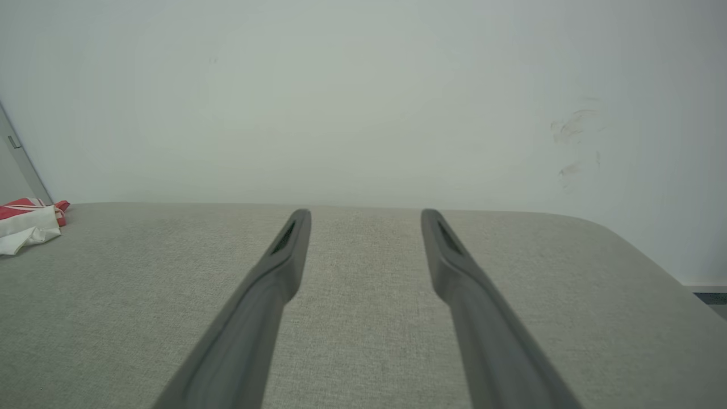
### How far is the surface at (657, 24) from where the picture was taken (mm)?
459

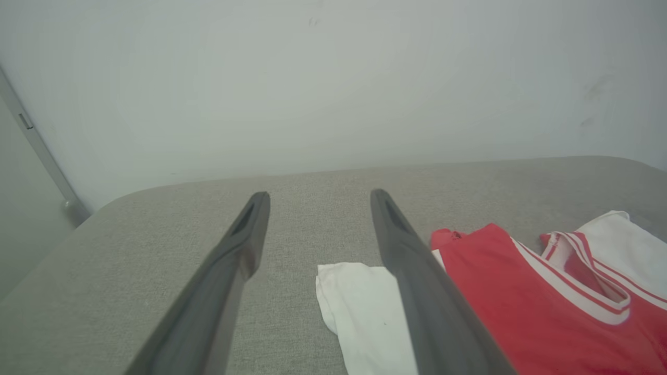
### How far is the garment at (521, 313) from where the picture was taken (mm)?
196

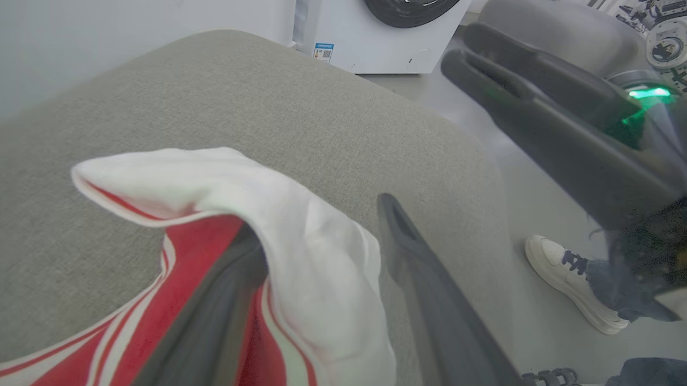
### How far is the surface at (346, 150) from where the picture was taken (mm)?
290

